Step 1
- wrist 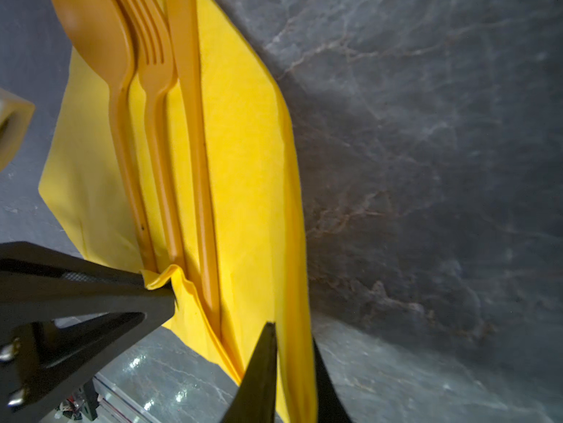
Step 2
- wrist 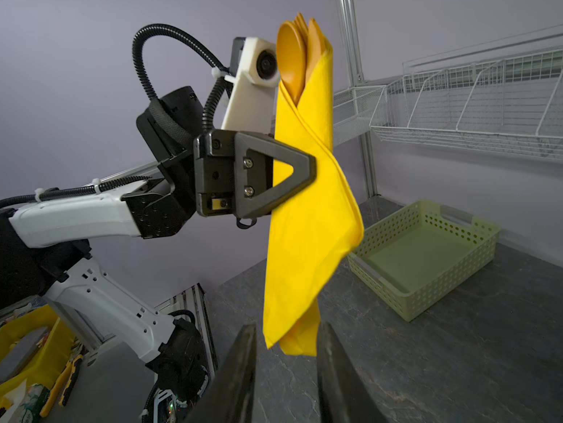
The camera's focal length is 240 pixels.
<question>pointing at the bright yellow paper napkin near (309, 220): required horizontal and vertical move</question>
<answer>17 mm right, then 7 mm up</answer>
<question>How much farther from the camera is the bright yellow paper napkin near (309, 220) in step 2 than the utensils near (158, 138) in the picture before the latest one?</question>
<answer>37 mm</answer>
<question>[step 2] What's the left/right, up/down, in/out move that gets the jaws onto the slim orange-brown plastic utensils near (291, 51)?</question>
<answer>6 mm right, then 95 mm up, then 128 mm forward</answer>
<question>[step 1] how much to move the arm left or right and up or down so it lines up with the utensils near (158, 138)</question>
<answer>58 mm left, then 59 mm up</answer>
